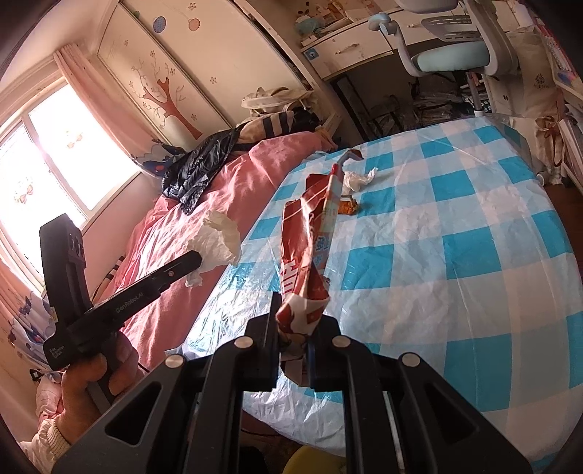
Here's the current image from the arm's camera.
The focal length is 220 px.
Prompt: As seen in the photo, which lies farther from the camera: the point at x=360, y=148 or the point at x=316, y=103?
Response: The point at x=316, y=103.

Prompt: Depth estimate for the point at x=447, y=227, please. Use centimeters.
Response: 19.4 cm.

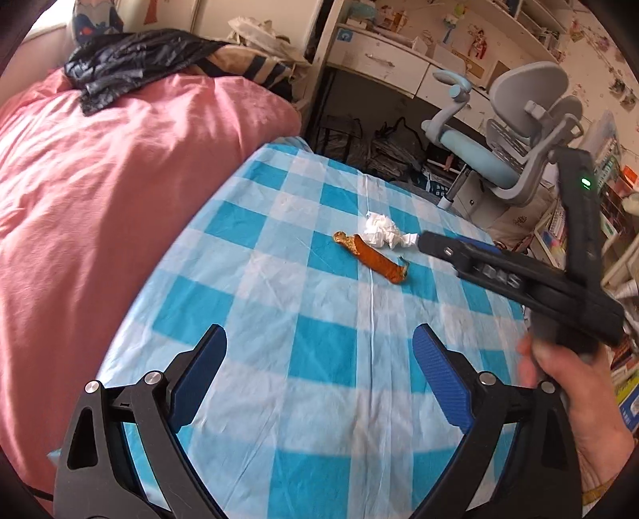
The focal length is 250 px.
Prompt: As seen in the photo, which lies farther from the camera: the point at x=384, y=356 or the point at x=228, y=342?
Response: The point at x=384, y=356.

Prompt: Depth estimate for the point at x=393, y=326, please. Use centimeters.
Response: 22.5 cm.

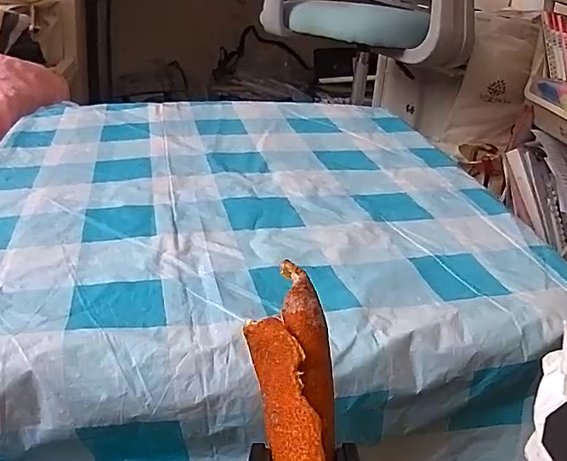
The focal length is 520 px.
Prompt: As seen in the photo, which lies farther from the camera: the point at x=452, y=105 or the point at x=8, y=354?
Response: The point at x=452, y=105.

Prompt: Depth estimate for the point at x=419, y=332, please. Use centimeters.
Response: 27.8 cm.

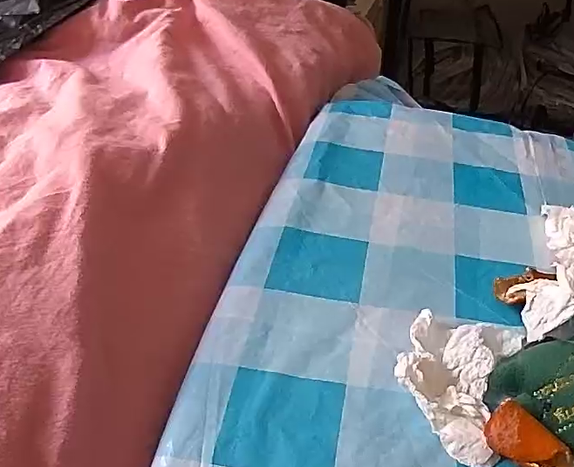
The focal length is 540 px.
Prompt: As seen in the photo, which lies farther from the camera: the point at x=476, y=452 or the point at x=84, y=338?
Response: The point at x=84, y=338.

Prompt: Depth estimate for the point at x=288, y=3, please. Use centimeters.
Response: 59.0 cm.

